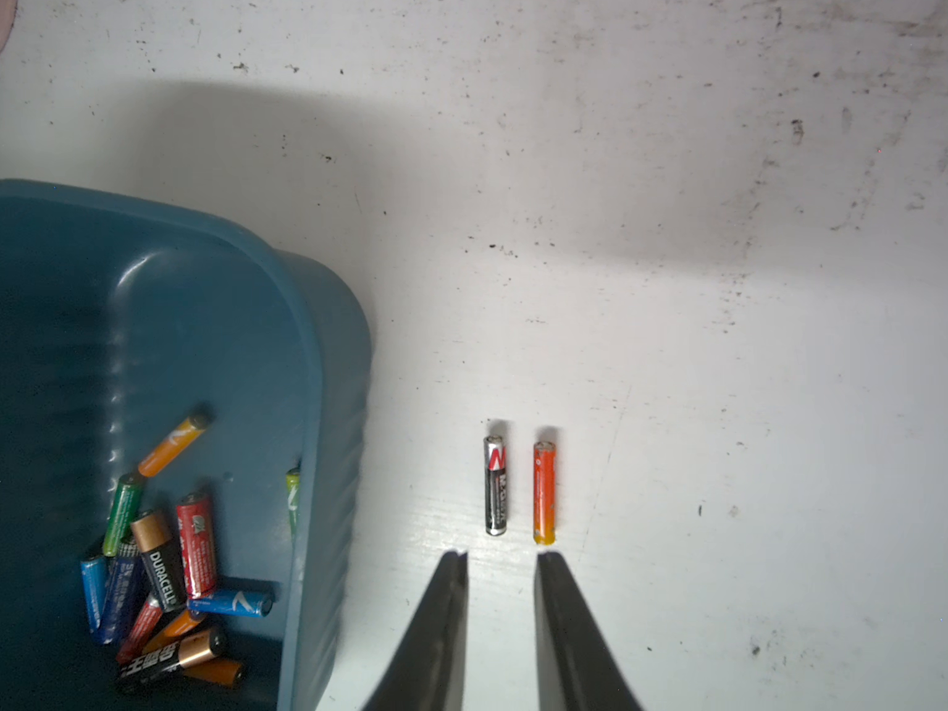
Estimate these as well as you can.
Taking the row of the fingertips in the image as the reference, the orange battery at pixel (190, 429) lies above it.
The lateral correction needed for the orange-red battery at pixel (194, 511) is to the left.
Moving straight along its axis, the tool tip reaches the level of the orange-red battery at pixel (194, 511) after 8.9 cm.
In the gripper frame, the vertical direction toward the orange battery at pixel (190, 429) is down.
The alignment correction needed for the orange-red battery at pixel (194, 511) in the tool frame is 15.1 cm left and 7.9 cm down.
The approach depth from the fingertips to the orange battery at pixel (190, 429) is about 10.4 cm.
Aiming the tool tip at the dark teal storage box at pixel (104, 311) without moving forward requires 19.7 cm left and 0.6 cm up.
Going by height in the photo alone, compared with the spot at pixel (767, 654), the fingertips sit higher.
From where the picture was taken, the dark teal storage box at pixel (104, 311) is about 21.0 cm away.
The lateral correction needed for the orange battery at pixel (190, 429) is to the left.
